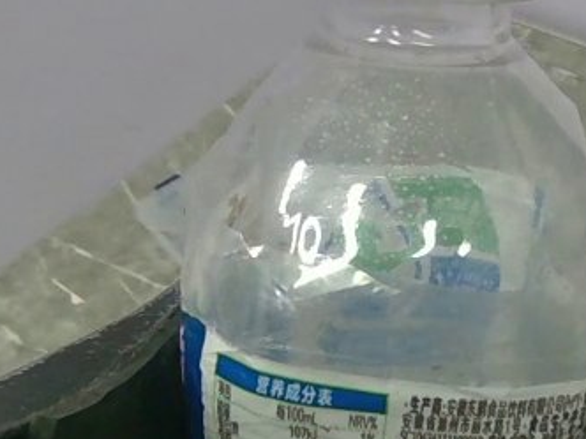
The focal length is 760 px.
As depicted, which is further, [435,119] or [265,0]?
[265,0]

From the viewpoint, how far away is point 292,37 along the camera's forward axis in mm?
949

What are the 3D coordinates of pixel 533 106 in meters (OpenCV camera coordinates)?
(0.031, -0.015, 0.095)

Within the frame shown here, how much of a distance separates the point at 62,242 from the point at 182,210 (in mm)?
135

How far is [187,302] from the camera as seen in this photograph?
0.103m

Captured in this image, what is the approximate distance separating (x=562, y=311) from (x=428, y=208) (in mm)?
22

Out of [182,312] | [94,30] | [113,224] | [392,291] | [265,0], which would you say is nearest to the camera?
[392,291]

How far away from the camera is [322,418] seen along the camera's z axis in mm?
89

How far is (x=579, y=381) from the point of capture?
0.091 meters

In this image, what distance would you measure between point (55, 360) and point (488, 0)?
0.069m

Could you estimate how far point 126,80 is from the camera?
2.618 feet

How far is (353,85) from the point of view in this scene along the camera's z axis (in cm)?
9.4

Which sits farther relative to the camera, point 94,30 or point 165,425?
point 94,30

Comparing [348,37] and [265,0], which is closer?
[348,37]

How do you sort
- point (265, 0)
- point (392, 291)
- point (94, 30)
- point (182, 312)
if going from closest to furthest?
point (392, 291) → point (182, 312) → point (94, 30) → point (265, 0)

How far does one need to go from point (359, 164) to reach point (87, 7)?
0.697 metres

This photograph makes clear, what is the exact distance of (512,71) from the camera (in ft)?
0.311

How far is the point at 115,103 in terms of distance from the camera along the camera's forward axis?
0.800 meters

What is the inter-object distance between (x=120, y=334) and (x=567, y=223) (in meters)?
0.061

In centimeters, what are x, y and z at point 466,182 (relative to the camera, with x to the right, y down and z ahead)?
(2.1, -0.4, 8.8)

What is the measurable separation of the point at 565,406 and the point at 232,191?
4.9cm

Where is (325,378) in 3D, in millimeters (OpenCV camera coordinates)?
(4, 18, 88)

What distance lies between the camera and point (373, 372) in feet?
0.286
